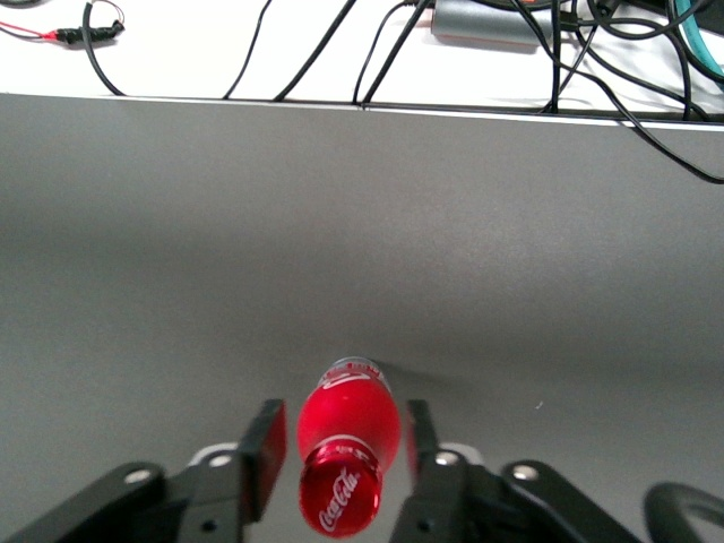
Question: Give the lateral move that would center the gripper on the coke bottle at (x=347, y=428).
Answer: right by 0.2 cm

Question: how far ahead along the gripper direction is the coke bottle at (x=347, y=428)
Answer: 1.7 cm

